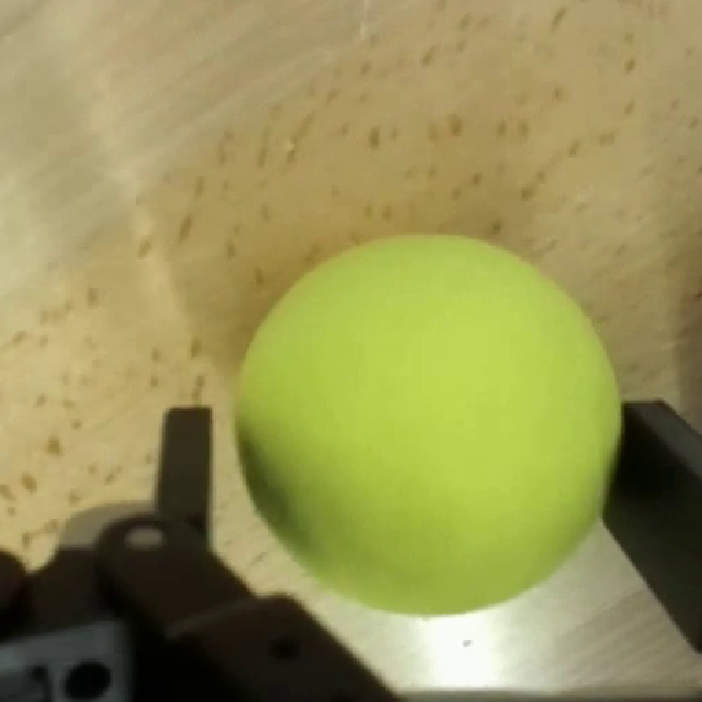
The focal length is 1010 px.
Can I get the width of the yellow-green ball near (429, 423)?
approx. 5.7 cm
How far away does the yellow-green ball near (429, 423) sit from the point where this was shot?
approx. 13.5 cm
